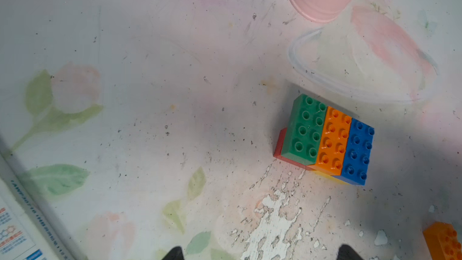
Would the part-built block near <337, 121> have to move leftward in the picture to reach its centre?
Yes.
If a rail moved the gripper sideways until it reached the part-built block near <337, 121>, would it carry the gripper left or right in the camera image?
Right.
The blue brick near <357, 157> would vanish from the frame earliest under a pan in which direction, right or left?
Left.
